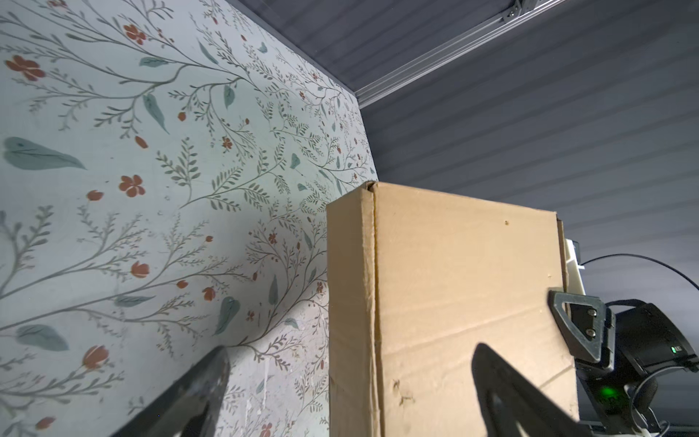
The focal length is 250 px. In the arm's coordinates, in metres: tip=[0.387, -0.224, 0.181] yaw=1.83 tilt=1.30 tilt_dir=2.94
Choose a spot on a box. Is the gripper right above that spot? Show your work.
Box: pixel (454, 284)
Where the gripper would land: (140, 375)
Error right in the image ≈ 0.087 m
Error up in the image ≈ 0.047 m
Image right, in the arm's axes = (cos(yaw), sin(yaw)) = (cos(1.83), sin(1.83)) = (-0.256, 0.967)
Image up, in the arm's axes = (-sin(yaw), cos(yaw)) = (-0.967, -0.256)
Move = error right × image right + error up × image up = 0.087 × (-0.256, 0.967) + 0.047 × (-0.967, -0.256) = (-0.068, 0.072) m
Goal = tip + move = (0.387, -0.224) + (-0.068, 0.072) = (0.319, -0.152) m
Distance to move = √((-0.068)² + 0.072²) = 0.099 m
Lined up (within 0.02 m)? 0.099 ≥ 0.02, so no
